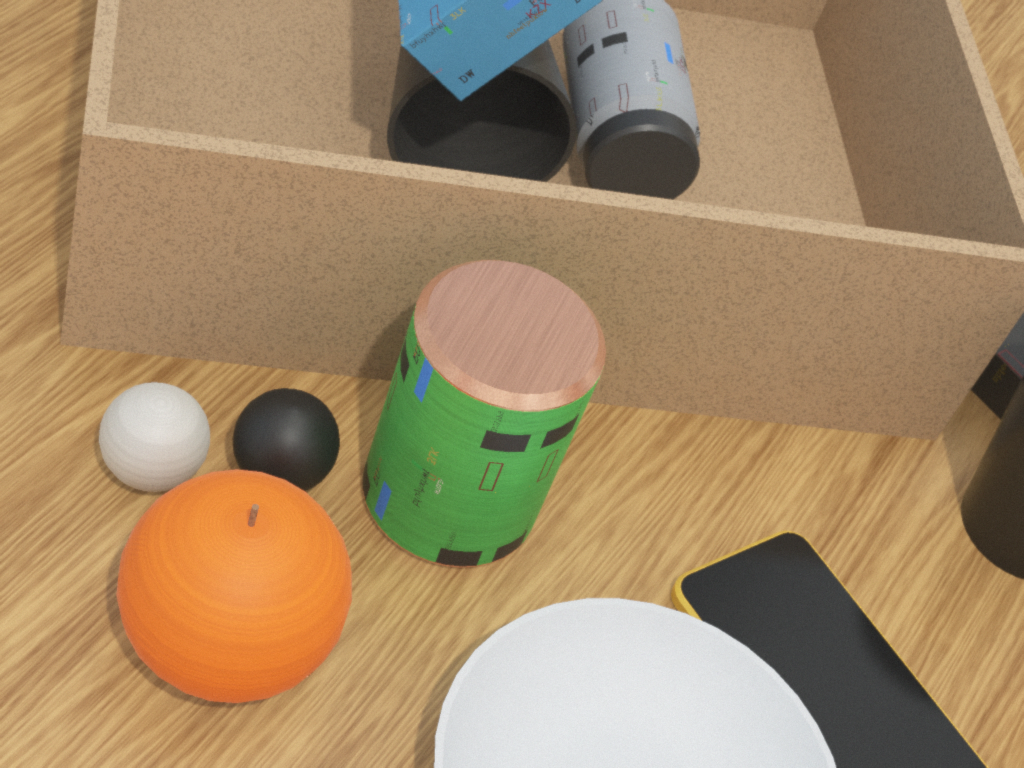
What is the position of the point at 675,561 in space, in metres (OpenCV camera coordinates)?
(0.069, 0.075, 0.775)

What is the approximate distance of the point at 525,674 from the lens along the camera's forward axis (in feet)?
2.292

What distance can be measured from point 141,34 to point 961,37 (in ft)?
1.292

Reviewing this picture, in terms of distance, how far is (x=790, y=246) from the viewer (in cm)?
75.2

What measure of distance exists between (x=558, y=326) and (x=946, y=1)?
1.031 ft

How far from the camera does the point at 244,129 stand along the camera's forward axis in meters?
0.873

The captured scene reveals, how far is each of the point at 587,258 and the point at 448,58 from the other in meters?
0.108

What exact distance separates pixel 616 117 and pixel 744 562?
0.227 metres

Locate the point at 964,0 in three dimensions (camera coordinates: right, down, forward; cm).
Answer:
(27.3, -23.1, 110.8)

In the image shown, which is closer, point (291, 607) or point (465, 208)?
point (291, 607)

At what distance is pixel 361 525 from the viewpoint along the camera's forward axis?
74.6cm

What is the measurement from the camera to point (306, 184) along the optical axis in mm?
706

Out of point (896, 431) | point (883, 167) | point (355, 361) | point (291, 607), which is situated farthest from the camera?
point (883, 167)

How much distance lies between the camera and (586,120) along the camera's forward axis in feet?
2.887

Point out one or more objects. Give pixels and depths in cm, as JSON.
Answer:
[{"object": "can", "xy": [480, 411], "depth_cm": 66.7}]

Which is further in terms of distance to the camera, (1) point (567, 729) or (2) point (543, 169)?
(2) point (543, 169)

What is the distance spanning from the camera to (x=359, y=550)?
0.738 meters

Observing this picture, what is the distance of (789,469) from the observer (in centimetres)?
82.5
